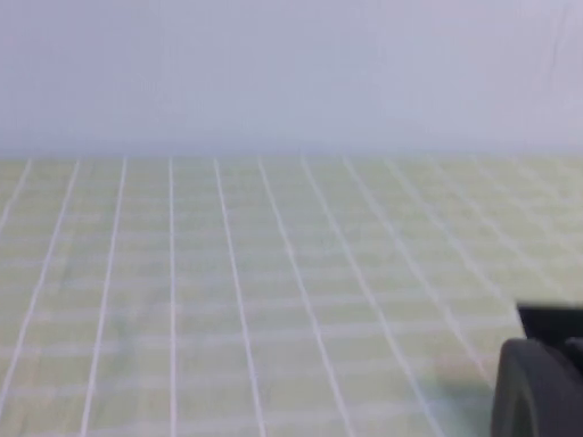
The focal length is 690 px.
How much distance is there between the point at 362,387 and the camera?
1.393 feet

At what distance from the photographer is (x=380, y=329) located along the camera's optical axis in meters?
0.484

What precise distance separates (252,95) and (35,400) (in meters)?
0.463

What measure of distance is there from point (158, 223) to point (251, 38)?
24.3 centimetres

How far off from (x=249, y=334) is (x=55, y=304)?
14.8 cm

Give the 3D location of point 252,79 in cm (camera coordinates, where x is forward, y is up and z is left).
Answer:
(77.2, 15.5, 4.4)

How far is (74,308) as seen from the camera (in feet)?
1.631

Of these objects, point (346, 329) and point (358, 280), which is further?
point (358, 280)

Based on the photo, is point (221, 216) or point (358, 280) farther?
point (221, 216)

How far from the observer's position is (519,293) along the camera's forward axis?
1.764ft

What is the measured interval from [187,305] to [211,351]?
6.1 centimetres

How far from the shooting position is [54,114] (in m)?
0.767

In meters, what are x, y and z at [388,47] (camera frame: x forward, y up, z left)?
(0.773, 0.190, -0.108)

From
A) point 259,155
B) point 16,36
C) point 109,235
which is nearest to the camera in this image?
point 109,235

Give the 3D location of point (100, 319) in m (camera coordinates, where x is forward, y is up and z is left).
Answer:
(0.486, -0.072, 0.135)

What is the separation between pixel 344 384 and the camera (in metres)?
0.426

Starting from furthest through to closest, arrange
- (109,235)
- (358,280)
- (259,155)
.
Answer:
(259,155) > (109,235) > (358,280)

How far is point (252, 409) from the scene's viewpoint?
402mm

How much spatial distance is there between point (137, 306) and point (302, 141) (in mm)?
370

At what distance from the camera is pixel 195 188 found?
0.719 meters

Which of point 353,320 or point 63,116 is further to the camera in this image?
point 63,116

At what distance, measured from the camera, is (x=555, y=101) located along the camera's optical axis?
2.717ft

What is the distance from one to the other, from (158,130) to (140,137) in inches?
0.88
